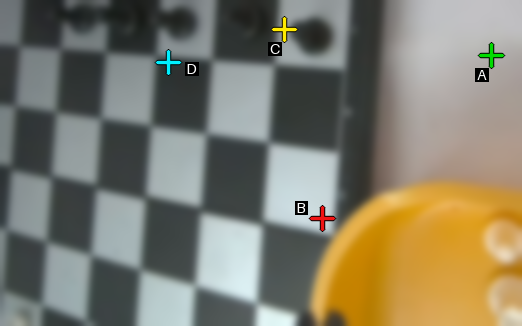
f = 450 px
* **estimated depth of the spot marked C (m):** 0.209
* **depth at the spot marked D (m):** 0.243
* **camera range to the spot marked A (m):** 0.185
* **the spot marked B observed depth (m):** 0.211
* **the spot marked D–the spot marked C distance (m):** 0.070
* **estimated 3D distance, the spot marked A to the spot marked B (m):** 0.103
